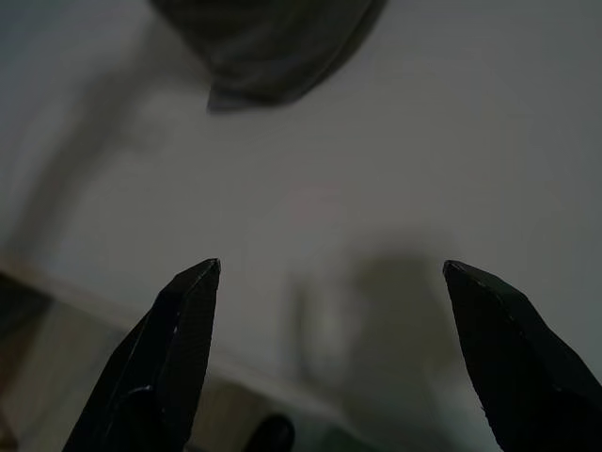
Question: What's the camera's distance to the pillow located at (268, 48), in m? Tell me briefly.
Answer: The estimated depth of the pillow located at (268, 48) from the camera is 0.255 m.

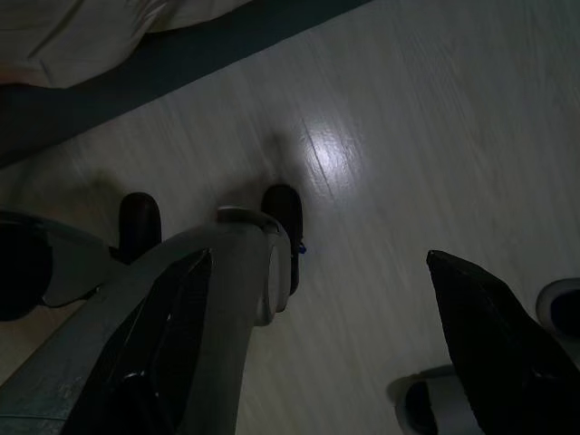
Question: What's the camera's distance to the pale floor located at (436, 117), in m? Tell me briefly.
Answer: The estimated depth of the pale floor located at (436, 117) from the camera is 0.598 m.

